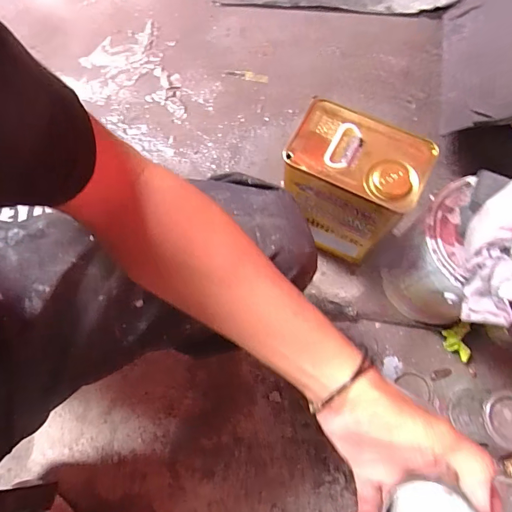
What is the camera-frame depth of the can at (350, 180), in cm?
56.4
